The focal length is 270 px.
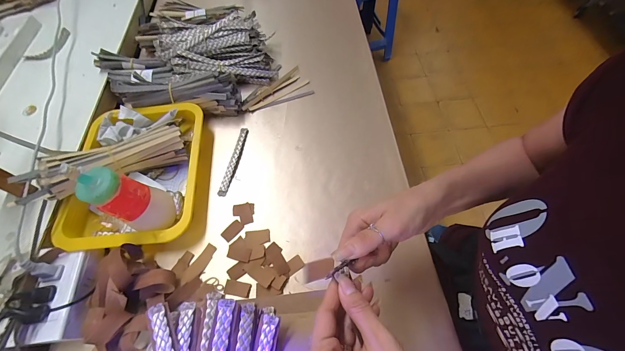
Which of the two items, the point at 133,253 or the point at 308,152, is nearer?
the point at 133,253

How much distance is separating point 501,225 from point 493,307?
9.9cm

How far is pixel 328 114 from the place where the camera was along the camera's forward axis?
1.695 ft

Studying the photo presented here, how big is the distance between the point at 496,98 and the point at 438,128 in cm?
36.0

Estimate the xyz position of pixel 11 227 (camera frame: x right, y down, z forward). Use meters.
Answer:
(-0.446, 0.077, 0.404)

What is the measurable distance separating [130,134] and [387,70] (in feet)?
4.61

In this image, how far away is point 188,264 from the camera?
0.40 meters

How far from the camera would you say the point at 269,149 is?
491 mm

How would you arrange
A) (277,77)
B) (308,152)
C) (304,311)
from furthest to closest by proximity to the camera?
(277,77), (308,152), (304,311)

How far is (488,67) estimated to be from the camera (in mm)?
1480

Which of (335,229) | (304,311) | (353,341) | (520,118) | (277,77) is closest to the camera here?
(353,341)

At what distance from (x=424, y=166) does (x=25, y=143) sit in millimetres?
1290

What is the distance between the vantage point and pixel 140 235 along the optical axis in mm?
379

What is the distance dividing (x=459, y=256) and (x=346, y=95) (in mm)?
340

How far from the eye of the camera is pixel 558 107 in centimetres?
136.9

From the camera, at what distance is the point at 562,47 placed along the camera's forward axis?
1510 mm

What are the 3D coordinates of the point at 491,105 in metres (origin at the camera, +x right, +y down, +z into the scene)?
(0.916, -0.357, 1.396)

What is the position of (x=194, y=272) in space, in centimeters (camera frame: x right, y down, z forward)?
(-16.9, 13.9, 39.1)

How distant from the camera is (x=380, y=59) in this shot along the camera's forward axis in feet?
5.30

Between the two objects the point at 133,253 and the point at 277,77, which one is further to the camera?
the point at 277,77

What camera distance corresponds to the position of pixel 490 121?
1373 millimetres

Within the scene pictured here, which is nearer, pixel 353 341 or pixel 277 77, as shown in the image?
pixel 353 341

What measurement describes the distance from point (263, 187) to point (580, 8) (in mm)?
2240
